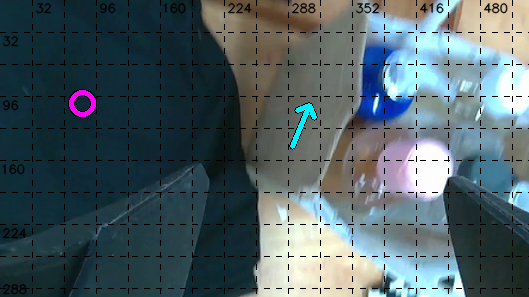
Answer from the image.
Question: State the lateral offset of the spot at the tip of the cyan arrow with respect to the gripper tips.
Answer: Laterally, the spot at the tip of the cyan arrow lies away from the gripper tips by 1.3 centimeters left.

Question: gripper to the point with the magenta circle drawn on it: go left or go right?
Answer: For alignment with the point with the magenta circle drawn on it, the direction of travel is left.

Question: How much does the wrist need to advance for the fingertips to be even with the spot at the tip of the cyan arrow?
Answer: The forward distance from the fingertips along the approach axis to the spot at the tip of the cyan arrow is 13.5 centimeters.

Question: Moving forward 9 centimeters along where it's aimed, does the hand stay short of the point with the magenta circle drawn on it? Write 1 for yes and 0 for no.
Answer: 1

